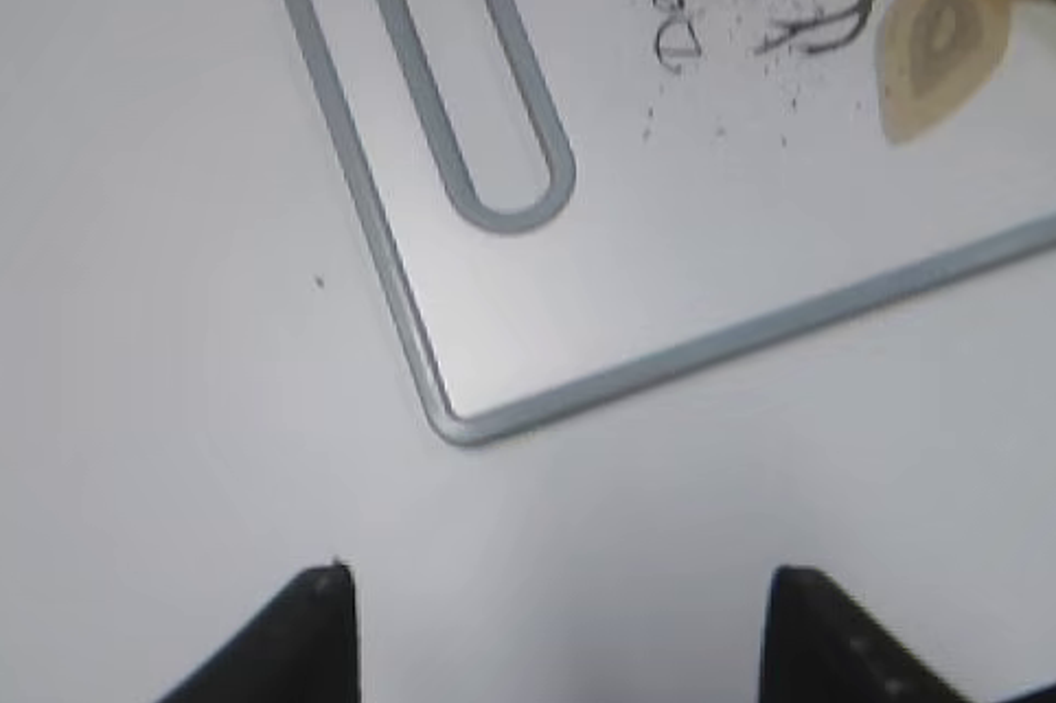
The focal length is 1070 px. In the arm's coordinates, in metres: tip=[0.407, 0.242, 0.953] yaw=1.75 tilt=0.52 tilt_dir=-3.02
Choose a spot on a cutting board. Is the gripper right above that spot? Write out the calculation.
Cutting board: pixel (638, 160)
Spot straight below the gripper: (528, 580)
Gap right in the picture: about 0.032 m
Gap up in the picture: about 0.125 m
Picture right, in the arm's axes = (cos(yaw), sin(yaw)) = (cos(1.75), sin(1.75)) = (-0.178, 0.984)
Picture up, in the arm's axes = (-sin(yaw), cos(yaw)) = (-0.984, -0.178)
Move = gap right * picture right + gap up * picture up = 0.032 * (-0.178, 0.984) + 0.125 * (-0.984, -0.178) = (-0.129, 0.009) m
New position = tip + move = (0.407, 0.242) + (-0.129, 0.009) = (0.278, 0.251) m
Length of the move = sqrt((-0.129)^2 + 0.009^2) = 0.129 m
Lined up (within 0.02 m)? 0.129 >= 0.02, so no
